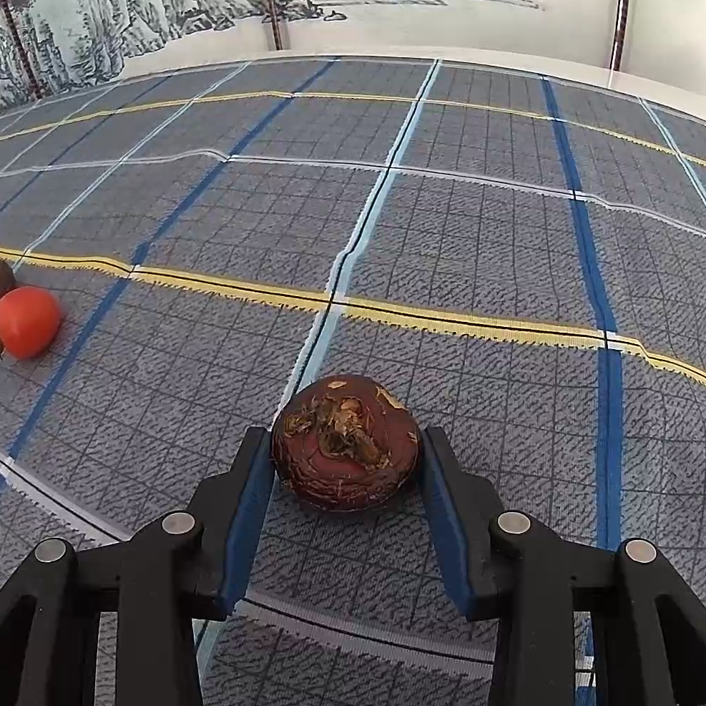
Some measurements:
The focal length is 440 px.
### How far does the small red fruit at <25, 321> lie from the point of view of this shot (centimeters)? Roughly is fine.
Around 15 centimeters

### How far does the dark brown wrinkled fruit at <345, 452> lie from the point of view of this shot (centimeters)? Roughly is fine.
Around 11 centimeters

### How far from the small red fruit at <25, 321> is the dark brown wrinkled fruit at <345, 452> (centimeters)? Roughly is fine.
Around 15 centimeters

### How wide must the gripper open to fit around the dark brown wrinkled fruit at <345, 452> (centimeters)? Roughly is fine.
Around 4 centimeters

